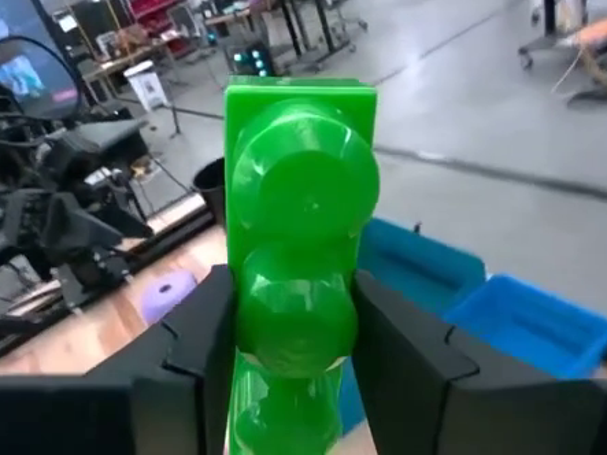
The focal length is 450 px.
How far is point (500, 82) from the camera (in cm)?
311.0
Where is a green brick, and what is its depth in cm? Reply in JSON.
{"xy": [300, 222], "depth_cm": 8.6}
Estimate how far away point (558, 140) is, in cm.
228.9
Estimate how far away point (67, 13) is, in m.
4.57
